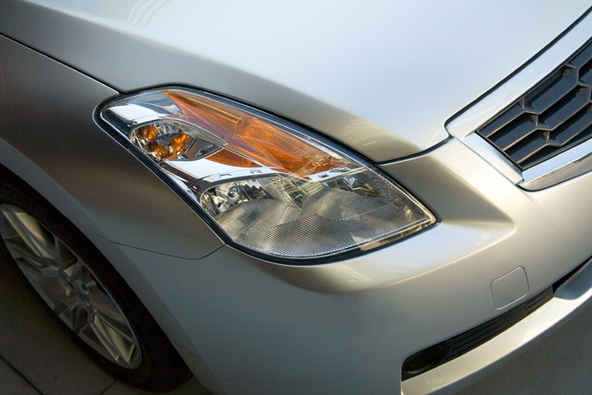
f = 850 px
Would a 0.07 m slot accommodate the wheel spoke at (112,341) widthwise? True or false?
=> True
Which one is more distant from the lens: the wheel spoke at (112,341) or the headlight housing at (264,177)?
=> The wheel spoke
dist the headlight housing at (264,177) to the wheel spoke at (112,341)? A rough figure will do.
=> 0.7 m
